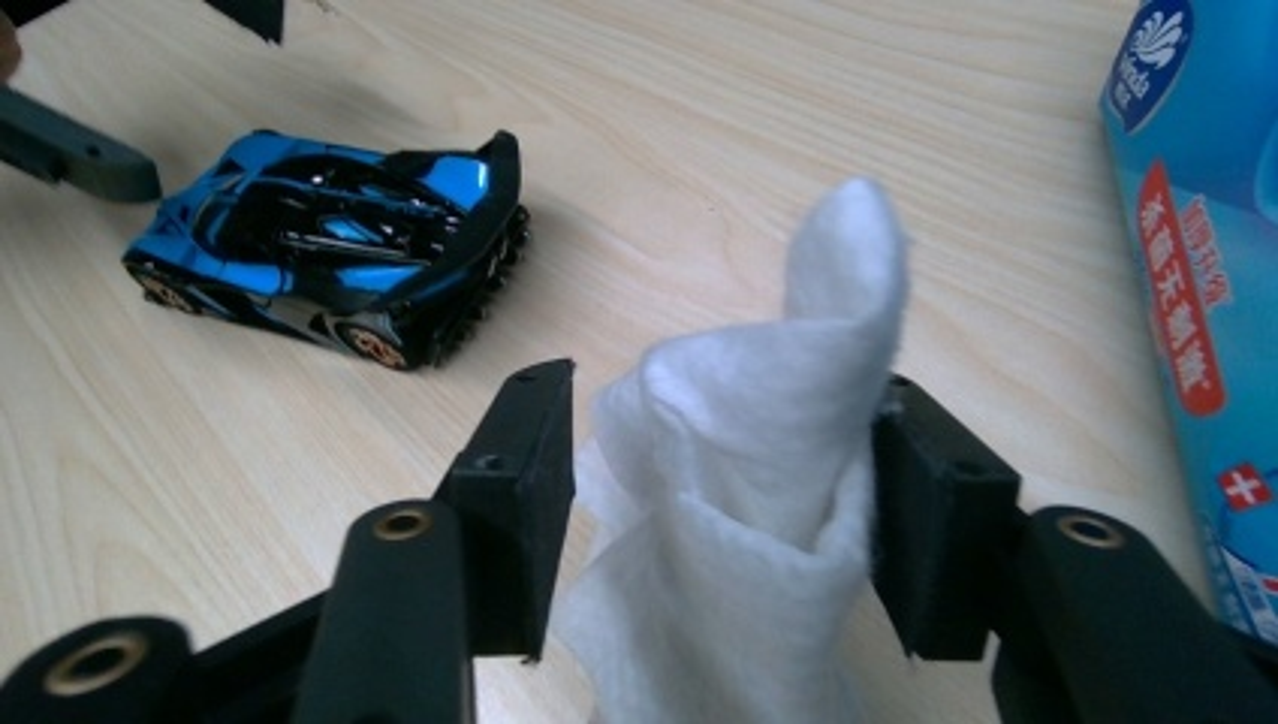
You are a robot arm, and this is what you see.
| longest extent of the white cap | not in the image |
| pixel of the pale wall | not in frame |
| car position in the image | (324, 245) |
